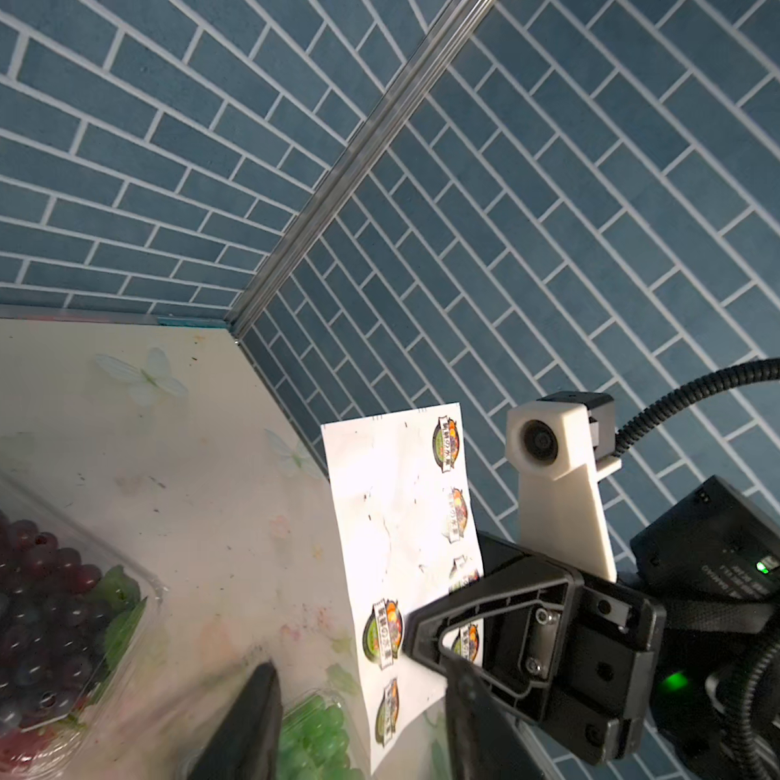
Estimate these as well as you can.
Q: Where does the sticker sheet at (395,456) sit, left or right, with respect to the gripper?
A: Right.
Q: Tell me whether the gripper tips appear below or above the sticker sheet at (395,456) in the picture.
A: Below.
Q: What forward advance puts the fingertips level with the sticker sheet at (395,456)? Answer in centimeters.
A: 8.9 cm.
